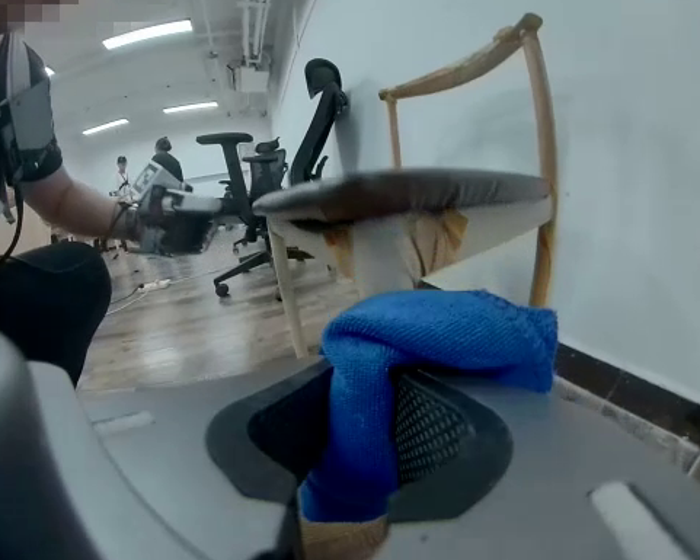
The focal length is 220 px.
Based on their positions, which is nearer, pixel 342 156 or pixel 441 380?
pixel 441 380

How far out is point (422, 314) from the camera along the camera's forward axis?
3.21 inches

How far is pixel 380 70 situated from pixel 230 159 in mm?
731

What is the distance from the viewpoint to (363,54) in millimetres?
719

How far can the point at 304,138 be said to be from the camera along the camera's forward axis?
863 millimetres

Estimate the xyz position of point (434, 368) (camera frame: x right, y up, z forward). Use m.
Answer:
(0.033, -0.036, 0.082)

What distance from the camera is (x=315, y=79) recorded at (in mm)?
833

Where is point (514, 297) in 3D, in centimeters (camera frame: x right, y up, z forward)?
(40.2, -5.2, 46.1)

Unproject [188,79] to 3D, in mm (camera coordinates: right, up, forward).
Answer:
(-3380, 3894, 2794)

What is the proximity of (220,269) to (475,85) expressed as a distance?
1.79 metres

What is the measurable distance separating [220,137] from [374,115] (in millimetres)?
664

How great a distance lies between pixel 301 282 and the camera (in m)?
1.15

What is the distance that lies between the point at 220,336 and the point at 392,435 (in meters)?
0.81

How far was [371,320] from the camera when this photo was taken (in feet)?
0.28

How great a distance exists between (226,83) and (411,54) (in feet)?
16.00

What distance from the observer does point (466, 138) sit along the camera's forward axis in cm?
45.9

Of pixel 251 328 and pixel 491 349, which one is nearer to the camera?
pixel 491 349

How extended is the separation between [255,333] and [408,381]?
0.76 metres

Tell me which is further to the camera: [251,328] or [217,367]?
[251,328]

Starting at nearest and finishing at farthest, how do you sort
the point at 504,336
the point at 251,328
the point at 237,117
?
the point at 504,336 < the point at 251,328 < the point at 237,117

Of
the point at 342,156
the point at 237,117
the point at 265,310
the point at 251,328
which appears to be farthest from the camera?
the point at 237,117

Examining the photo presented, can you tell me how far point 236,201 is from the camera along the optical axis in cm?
87.3

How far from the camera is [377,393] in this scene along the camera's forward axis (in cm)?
8.5
